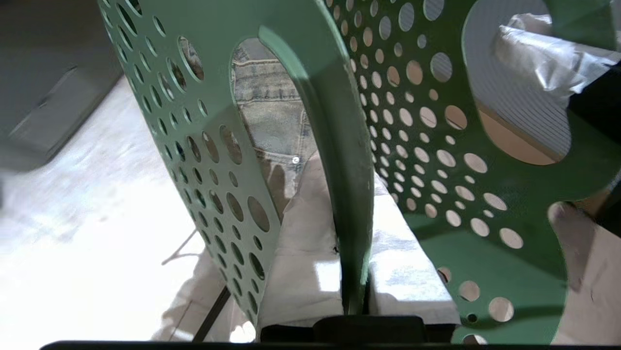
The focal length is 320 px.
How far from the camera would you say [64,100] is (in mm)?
534

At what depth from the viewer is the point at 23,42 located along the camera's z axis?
1.403 ft

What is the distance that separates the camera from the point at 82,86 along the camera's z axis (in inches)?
21.72

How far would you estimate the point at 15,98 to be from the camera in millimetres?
485

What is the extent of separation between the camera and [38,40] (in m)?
0.43

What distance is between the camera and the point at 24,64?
18.11 inches

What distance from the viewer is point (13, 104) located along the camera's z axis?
48.7 centimetres

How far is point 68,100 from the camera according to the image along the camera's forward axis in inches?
21.24
